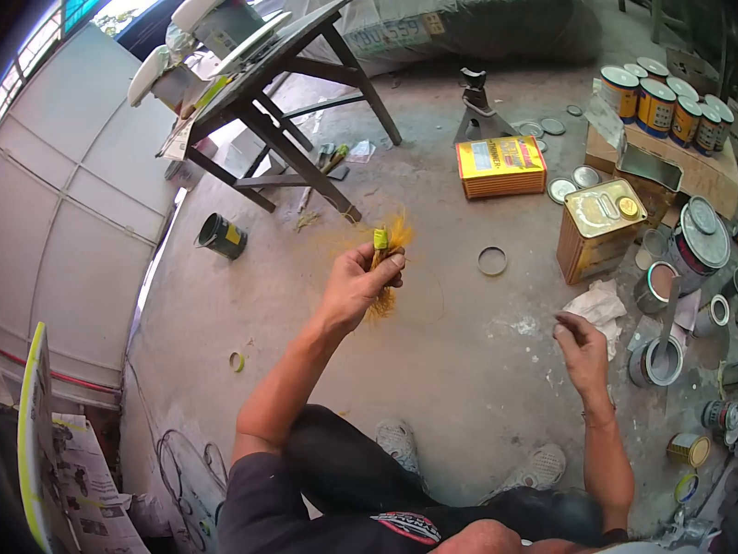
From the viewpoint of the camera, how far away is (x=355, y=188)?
104.9 cm

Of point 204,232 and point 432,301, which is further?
point 204,232

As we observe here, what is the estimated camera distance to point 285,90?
197.6cm

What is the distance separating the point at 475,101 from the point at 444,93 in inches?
20.72

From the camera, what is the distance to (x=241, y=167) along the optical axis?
1.331m

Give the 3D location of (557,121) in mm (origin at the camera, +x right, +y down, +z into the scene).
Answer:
(670, -574, 744)

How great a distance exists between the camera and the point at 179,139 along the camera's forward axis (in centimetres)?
57.5

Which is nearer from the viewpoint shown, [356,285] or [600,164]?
[356,285]

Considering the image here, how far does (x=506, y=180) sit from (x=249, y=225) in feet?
3.993

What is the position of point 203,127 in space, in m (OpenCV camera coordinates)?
(-0.406, -0.360, 0.528)

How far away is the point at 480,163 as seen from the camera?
0.701 metres

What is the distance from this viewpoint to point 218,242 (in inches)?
48.19

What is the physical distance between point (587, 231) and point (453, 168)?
1.885ft

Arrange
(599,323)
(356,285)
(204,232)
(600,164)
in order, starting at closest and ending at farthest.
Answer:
(356,285) < (599,323) < (600,164) < (204,232)

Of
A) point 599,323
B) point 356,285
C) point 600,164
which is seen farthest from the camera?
point 600,164

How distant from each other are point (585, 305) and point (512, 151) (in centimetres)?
47.1

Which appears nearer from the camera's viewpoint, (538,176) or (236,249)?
(538,176)

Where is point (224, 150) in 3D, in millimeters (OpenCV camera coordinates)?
(-1462, -1255, 2359)

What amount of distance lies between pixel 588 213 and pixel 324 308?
0.486m

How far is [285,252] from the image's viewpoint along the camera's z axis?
3.704 feet

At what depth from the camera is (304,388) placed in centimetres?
33.4

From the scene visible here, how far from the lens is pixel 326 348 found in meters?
0.329

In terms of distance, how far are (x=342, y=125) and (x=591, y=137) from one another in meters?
1.135
